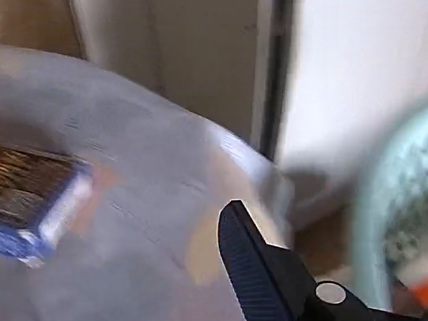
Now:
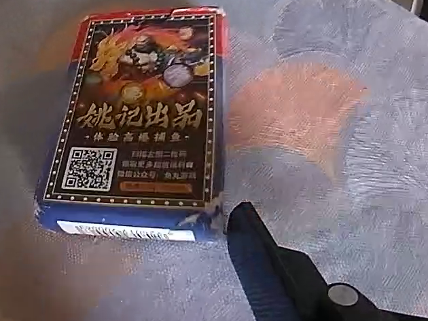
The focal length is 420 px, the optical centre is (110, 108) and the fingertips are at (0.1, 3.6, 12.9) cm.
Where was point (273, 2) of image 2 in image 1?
[59, 114]
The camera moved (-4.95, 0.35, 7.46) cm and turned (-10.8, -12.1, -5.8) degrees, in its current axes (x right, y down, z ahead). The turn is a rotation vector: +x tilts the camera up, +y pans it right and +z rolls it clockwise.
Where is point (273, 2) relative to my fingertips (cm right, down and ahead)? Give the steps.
Match in image 1: (59, 114)
Lens distortion: too large to triangulate
Depth ≈ 17.6 cm
Right of the camera ≈ 7.4 cm
Down from the camera ≈ -4.8 cm
From the fingertips = (right, down, depth) − fingertips = (7.4, -4.8, 17.6) − (0.1, 3.6, 12.9) = (7.3, -8.4, 4.7) cm
Between the fingers? no
